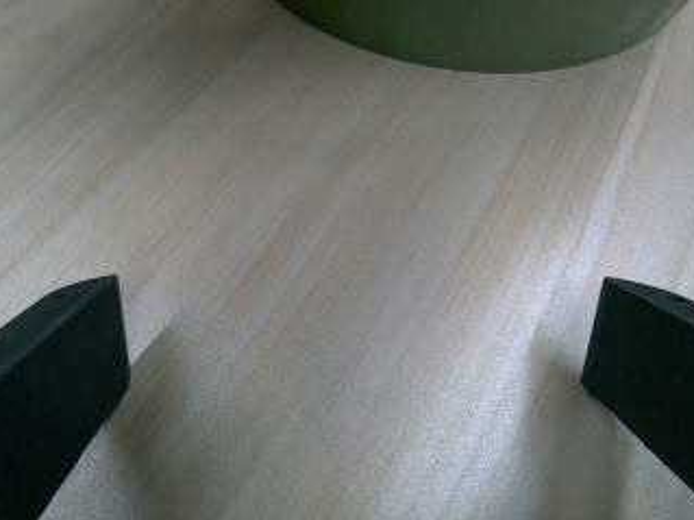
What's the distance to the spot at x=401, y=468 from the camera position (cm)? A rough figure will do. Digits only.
9
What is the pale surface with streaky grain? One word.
Table
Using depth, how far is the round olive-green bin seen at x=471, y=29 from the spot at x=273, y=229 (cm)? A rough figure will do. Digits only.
7
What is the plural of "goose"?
Geese
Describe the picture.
Two black gripper fingers reach in from the left and right over a pale wood-grain surface, with the curved edge of a green object at the top.
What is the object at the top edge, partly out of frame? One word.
Container
